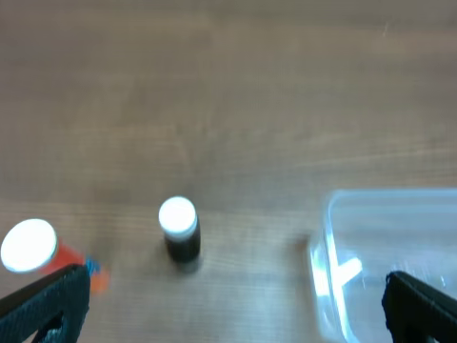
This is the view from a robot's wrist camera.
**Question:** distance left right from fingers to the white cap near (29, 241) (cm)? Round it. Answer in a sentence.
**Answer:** To line the gripper up with the white cap near (29, 241), it needs to move 14 cm left.

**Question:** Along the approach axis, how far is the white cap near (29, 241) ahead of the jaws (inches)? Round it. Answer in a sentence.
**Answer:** The gripper's remaining advance to be level with the white cap near (29, 241) is 4 in.

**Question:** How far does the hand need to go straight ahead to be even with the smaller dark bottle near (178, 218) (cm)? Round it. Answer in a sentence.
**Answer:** In the gripper's forward direction, the gap from the tips to the smaller dark bottle near (178, 218) measures 13 cm.

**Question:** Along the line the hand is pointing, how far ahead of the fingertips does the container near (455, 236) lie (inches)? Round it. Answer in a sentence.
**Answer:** The fingertips would come level with the container near (455, 236) after a forward move of 9 in.

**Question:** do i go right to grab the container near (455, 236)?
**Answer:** yes

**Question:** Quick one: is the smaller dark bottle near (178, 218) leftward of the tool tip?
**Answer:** yes

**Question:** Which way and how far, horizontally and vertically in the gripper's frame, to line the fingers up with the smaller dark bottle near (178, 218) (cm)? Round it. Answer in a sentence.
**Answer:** The alignment correction needed for the smaller dark bottle near (178, 218) in the end effector's frame is 4 cm left and 7 cm down.

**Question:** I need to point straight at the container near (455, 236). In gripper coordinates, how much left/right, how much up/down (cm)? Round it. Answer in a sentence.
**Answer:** Aligning the claw with the container near (455, 236) in the end effector's frame takes 26 cm right and 16 cm down.

